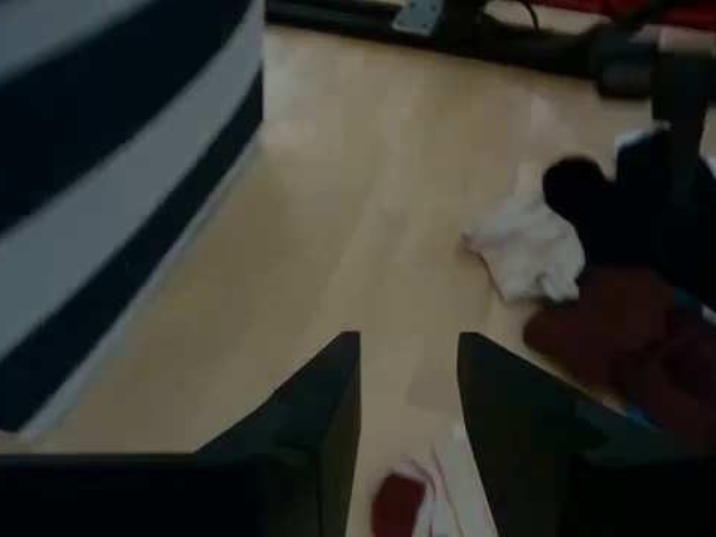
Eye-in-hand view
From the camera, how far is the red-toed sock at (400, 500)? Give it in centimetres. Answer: In camera coordinates, the red-toed sock at (400, 500) has a depth of 28.4 centimetres.
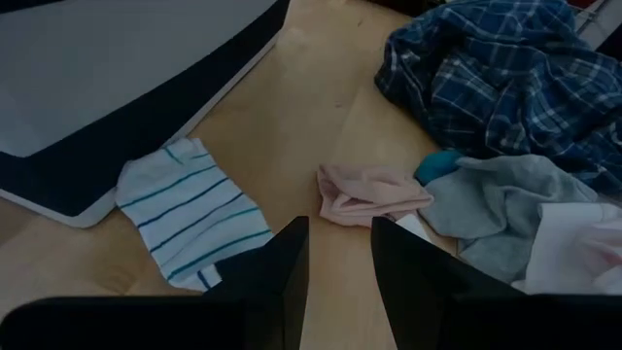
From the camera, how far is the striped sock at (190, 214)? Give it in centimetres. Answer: In camera coordinates, the striped sock at (190, 214) has a depth of 23.8 centimetres.
